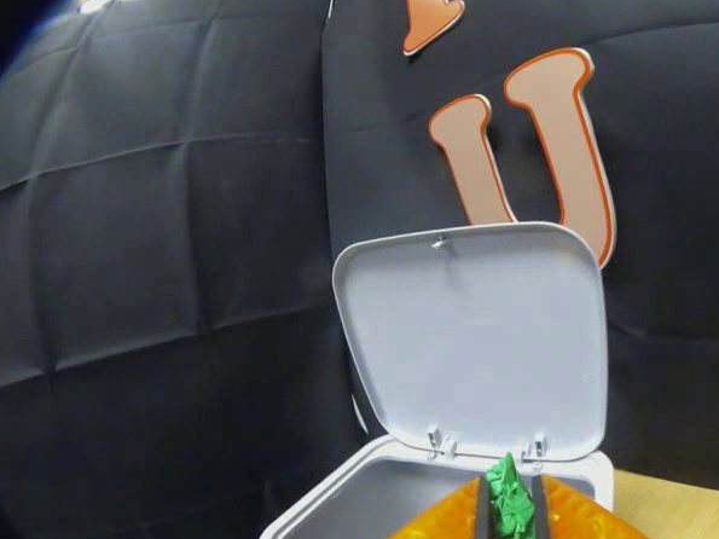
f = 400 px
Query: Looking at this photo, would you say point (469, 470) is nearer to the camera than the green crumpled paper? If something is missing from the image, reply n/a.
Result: No.
